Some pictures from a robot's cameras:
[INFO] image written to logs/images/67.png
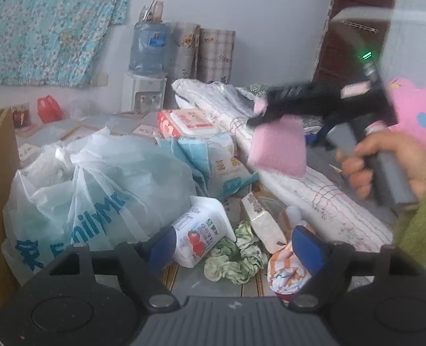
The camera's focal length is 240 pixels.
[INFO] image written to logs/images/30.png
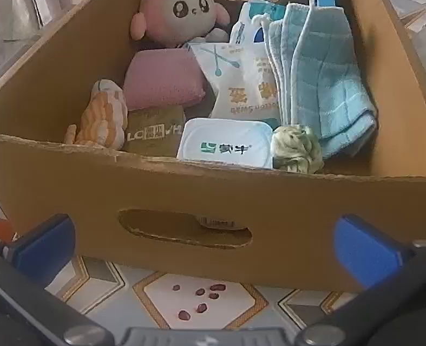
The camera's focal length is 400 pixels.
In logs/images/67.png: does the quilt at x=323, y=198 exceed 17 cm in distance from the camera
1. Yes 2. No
1
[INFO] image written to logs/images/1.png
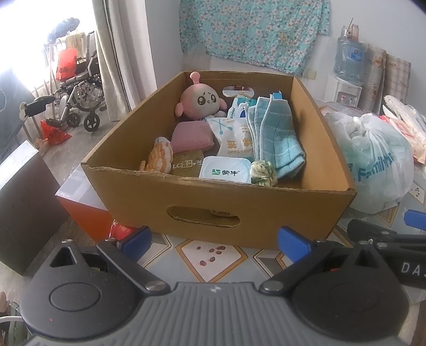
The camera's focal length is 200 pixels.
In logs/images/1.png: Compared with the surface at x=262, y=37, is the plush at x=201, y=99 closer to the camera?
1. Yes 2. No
1
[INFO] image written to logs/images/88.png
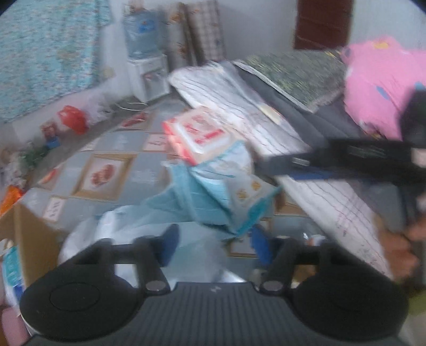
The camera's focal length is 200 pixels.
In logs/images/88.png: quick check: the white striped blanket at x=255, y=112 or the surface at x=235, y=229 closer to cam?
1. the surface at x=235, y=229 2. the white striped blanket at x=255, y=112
1
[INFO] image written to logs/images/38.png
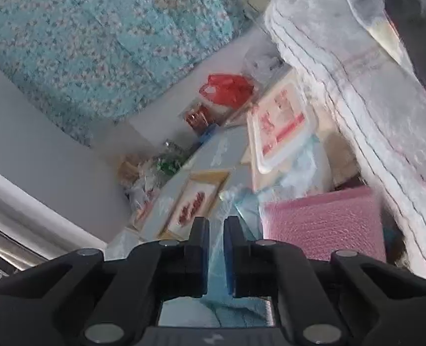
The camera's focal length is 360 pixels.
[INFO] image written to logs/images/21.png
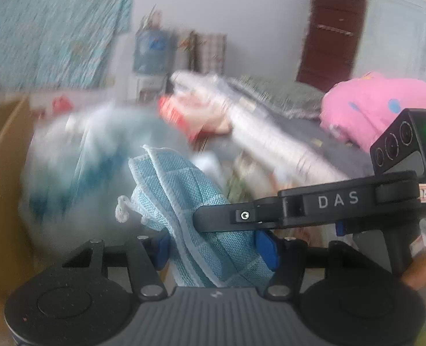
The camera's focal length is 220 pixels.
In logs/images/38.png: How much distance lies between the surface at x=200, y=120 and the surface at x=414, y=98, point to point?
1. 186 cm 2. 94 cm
1
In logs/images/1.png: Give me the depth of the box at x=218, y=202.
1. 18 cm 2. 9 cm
1
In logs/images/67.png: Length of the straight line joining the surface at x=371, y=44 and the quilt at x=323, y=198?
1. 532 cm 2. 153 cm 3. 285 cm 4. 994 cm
3
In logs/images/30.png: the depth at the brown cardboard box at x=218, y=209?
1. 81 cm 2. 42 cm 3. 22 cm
3
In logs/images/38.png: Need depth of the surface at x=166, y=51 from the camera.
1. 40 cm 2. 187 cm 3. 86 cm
2
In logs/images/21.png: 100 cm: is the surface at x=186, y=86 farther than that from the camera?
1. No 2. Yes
1
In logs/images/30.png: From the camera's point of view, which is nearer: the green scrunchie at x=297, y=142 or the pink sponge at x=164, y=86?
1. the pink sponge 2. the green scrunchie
2
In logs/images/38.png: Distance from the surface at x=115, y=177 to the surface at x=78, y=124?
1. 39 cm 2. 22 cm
1
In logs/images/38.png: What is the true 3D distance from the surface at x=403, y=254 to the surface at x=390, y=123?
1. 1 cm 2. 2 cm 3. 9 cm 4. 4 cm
3
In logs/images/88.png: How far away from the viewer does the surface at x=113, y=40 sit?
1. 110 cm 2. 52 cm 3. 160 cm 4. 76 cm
1
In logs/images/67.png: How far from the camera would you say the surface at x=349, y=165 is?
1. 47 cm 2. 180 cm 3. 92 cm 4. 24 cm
4
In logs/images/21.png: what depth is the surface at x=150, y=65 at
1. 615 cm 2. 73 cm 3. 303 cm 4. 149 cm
4
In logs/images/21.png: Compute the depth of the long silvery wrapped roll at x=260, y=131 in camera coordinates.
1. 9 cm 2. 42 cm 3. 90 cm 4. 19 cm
2
